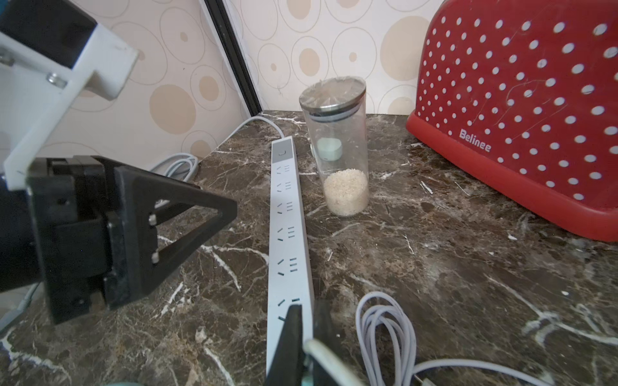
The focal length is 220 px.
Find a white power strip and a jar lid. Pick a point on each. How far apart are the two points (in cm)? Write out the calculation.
White power strip: pixel (290, 286), depth ≈ 21.9 cm
Jar lid: pixel (335, 94), depth ≈ 21.1 cm
Offset across the image ≈ 18.3 cm
Depth offset = 21.9 - 21.1 = 0.8 cm
Total distance = √(offset across the image² + depth offset²) = √(18.3² + 0.8²) = 18.3 cm
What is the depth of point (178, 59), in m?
0.504
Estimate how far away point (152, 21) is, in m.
0.448
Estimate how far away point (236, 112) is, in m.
0.662
